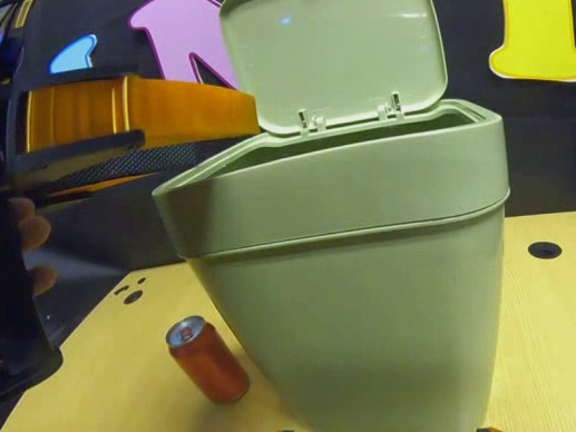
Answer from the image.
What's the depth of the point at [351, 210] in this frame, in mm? Maybe 160 mm.
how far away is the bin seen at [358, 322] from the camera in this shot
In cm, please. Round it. It's 19 cm away.
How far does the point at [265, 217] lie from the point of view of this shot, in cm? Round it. It's 18 cm away.
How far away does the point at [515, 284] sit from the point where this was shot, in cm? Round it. The point at [515, 284] sits about 39 cm away.
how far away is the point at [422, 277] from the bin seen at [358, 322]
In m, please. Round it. approx 0.05 m
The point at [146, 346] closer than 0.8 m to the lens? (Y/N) Y
